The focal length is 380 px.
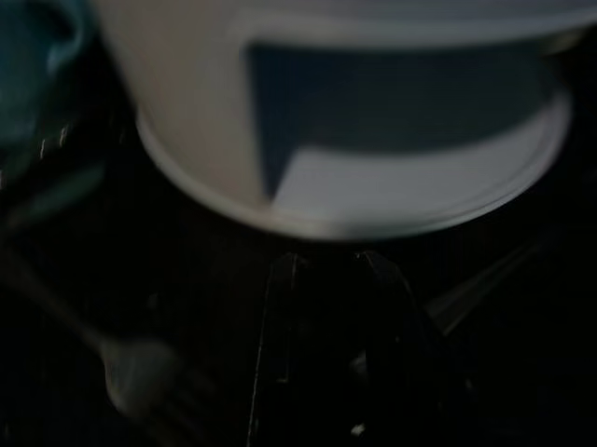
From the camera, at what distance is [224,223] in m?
0.17

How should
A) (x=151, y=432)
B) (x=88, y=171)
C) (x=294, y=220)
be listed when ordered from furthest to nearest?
(x=88, y=171), (x=294, y=220), (x=151, y=432)

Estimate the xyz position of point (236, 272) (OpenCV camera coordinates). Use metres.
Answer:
(-0.024, 0.020, 0.146)

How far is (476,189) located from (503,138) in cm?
3.7

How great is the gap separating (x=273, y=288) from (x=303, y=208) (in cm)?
7.7

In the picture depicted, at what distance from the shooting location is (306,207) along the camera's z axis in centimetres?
15.9

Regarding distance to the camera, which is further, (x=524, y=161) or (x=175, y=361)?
(x=524, y=161)

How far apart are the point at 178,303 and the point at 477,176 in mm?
136

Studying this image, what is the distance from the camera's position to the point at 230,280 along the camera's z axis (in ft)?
0.47

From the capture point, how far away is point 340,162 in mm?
175

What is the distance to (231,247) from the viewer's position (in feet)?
0.51

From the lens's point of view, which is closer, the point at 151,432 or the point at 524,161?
the point at 151,432

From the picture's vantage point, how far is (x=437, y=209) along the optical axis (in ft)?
0.52

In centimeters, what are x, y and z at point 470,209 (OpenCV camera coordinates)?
(7.2, -0.4, 15.8)

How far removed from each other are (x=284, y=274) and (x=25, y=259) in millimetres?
137

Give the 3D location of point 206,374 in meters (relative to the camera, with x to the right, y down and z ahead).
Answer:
(-0.030, 0.050, 0.123)

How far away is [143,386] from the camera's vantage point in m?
0.12

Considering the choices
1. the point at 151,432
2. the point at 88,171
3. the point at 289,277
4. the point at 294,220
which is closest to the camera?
the point at 289,277

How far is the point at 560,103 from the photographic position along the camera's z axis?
192 millimetres

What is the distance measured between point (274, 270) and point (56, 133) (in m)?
0.17

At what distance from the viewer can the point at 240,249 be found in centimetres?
15.4

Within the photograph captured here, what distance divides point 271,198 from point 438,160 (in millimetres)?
79
